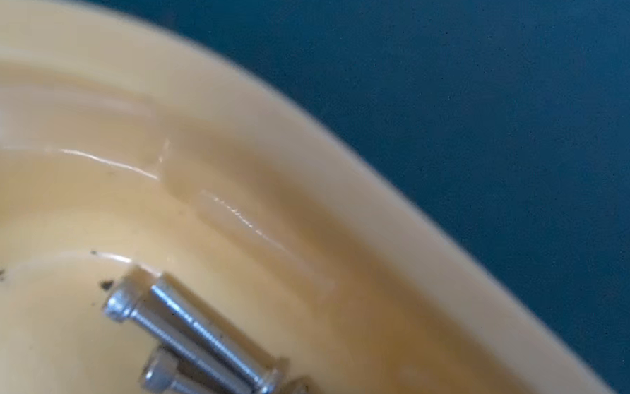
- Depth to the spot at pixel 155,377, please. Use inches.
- Roughly 3.6 in
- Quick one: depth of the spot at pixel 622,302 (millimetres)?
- Roughly 150 mm
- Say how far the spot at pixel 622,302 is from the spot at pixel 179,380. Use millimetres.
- Roughly 125 mm
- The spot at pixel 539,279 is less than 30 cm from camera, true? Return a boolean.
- True
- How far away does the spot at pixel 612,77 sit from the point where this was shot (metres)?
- Roughly 0.158 m
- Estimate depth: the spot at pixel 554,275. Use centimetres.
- Roughly 14.3 cm
